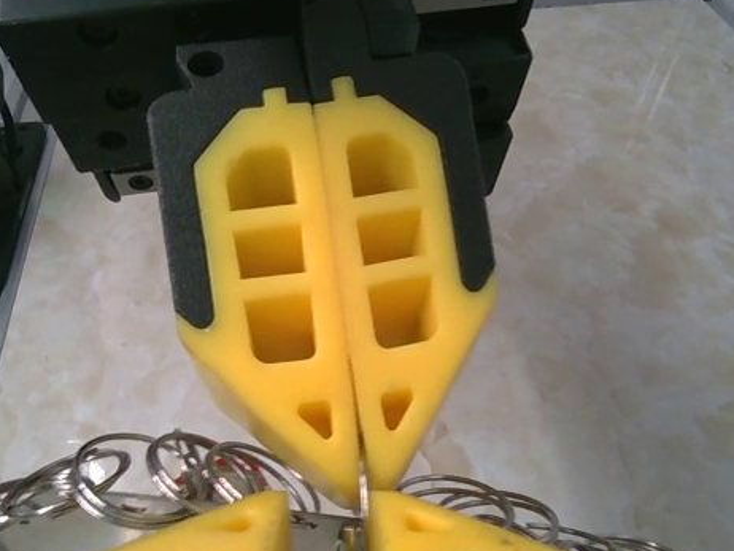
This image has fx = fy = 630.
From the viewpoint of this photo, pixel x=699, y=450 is 0.376 m away.
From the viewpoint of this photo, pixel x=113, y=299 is 0.433 m away.
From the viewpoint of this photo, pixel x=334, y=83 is 0.100 m away.
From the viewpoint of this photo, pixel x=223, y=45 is 0.104 m away.
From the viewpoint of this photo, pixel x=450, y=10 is 0.130 m away.
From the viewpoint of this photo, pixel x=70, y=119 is 0.119 m away.
